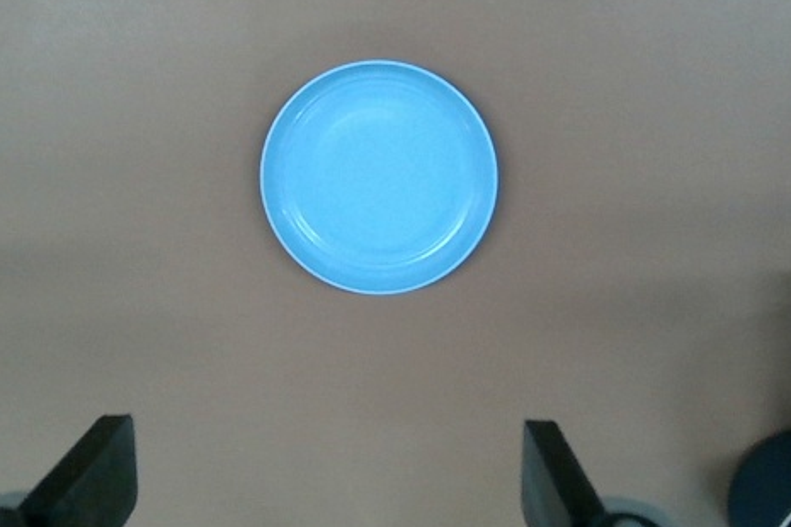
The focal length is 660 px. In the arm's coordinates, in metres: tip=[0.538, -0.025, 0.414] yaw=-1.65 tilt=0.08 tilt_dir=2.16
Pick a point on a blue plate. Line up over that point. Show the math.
Blue plate: pixel (380, 175)
Going straight down, the gripper lands at: (391, 186)
Offset right in the image ≈ -0.010 m
Offset up in the image ≈ 0.009 m
Image right, in the arm's axes = (cos(yaw), sin(yaw)) = (cos(-1.65), sin(-1.65)) = (-0.079, -0.997)
Image up, in the arm's axes = (-sin(yaw), cos(yaw)) = (0.997, -0.079)
Move = offset right * image right + offset up * image up = -0.010 * (-0.079, -0.997) + 0.009 * (0.997, -0.079) = (0.010, 0.009) m
New position = tip + move = (0.538, -0.025) + (0.010, 0.009) = (0.548, -0.016) m
Length of the move = sqrt(0.010^2 + 0.009^2) = 0.013 m
Lined up to begin with (within 0.02 m)? 0.013 < 0.02, so yes
